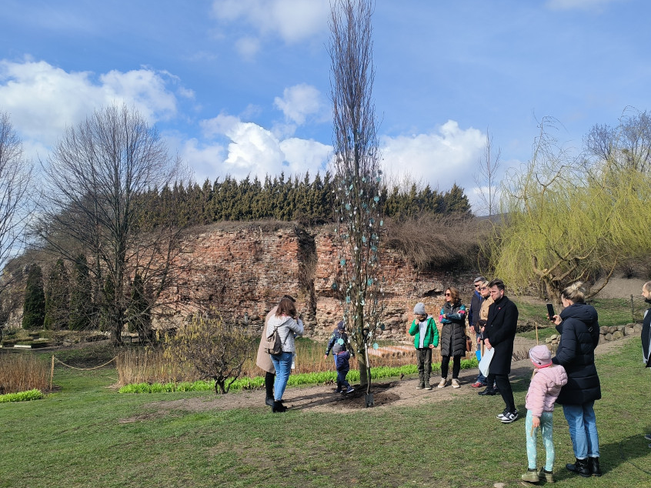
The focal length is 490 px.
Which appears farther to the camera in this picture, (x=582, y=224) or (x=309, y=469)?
(x=582, y=224)

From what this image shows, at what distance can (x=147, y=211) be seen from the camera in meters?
24.1

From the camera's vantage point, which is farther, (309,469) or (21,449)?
(21,449)

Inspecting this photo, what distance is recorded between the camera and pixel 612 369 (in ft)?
31.1

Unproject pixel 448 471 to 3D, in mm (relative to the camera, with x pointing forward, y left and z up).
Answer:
(4245, -1083, -2006)

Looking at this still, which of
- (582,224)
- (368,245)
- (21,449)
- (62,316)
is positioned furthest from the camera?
(62,316)

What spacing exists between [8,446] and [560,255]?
52.7ft

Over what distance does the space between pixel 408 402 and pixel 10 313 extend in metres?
25.5

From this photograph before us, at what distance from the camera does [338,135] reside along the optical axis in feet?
27.0

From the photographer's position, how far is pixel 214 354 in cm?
1055

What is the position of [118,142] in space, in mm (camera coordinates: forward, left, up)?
(22987, 9436, 4598)

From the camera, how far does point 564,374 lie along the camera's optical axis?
3.97m

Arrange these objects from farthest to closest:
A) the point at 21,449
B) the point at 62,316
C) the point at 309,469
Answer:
the point at 62,316
the point at 21,449
the point at 309,469

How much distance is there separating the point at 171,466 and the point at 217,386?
4.80m

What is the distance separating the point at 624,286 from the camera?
27653mm

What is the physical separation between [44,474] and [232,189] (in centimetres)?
2220

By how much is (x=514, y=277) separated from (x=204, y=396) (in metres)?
12.5

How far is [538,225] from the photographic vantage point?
16.9 m

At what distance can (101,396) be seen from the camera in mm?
10111

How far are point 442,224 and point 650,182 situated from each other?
9.02 m

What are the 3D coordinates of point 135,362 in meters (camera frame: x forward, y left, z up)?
(13.99, 5.35, -3.33)

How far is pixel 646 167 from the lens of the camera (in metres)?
16.5

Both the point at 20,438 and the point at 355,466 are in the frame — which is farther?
the point at 20,438
